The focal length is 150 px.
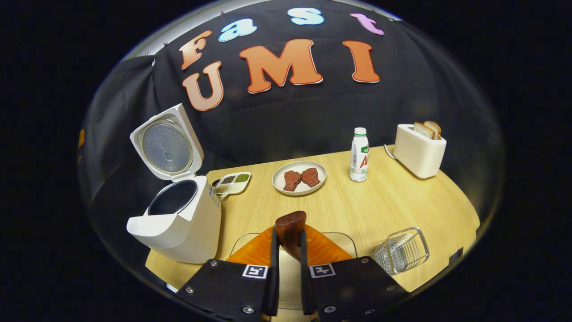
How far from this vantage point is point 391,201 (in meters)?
0.323

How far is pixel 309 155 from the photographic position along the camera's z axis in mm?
812

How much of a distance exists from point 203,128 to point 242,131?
0.283 meters

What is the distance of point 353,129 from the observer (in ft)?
2.286

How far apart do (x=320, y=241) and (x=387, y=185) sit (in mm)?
423

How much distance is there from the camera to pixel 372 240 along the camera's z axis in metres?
0.239

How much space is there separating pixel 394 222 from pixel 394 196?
11.4 cm

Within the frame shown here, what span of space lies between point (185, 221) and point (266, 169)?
0.518 meters

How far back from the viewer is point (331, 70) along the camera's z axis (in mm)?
539

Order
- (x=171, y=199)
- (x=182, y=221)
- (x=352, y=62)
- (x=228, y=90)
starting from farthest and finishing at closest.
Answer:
(x=228, y=90)
(x=352, y=62)
(x=171, y=199)
(x=182, y=221)

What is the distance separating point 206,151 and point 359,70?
3.557ft

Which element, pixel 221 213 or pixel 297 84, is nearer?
pixel 221 213

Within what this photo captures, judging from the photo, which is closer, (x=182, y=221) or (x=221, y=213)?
(x=182, y=221)

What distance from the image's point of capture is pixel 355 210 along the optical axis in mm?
346

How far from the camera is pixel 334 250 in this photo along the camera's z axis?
8.4 cm

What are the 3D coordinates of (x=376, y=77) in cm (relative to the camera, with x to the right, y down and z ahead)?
(47.5, -51.9, 51.5)

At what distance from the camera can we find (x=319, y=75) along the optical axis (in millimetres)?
562

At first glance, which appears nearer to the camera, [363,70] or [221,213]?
[221,213]

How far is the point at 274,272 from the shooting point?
63mm

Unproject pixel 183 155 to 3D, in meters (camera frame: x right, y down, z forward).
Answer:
(-0.332, -0.030, 0.373)

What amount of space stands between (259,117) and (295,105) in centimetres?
20.1

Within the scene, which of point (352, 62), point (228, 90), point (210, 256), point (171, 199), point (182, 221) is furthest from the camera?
point (228, 90)

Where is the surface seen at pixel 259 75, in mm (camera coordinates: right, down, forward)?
(-137, -503, 583)
